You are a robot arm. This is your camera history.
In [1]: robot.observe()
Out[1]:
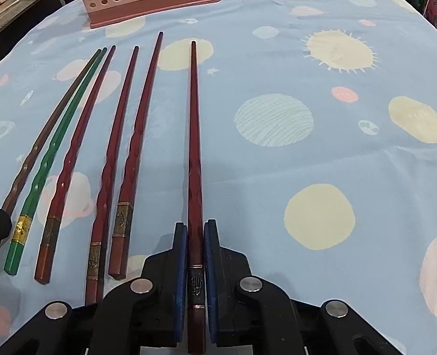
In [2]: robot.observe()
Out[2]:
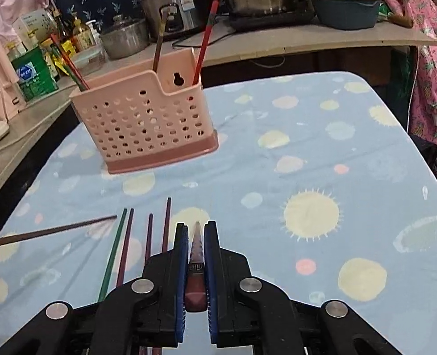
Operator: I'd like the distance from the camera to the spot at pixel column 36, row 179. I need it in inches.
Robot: 18.9 inches
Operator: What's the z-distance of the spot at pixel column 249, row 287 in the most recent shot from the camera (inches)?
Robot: 2.9 inches
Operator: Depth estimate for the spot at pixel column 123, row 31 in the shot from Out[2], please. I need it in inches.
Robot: 32.6 inches
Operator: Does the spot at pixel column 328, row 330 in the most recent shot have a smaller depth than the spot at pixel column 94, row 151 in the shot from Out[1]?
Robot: yes
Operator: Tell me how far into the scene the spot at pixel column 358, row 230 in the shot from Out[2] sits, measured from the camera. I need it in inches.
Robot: 10.0 inches
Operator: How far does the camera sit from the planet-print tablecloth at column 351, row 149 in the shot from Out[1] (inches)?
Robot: 5.8 inches
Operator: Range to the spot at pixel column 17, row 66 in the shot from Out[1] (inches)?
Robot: 11.5 inches
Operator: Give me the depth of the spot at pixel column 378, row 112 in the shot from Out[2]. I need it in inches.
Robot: 15.3 inches
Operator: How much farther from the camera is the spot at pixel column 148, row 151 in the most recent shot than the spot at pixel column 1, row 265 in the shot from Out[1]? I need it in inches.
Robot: 10.8 inches
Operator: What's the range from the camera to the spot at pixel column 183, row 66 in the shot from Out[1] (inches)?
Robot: 8.4 inches
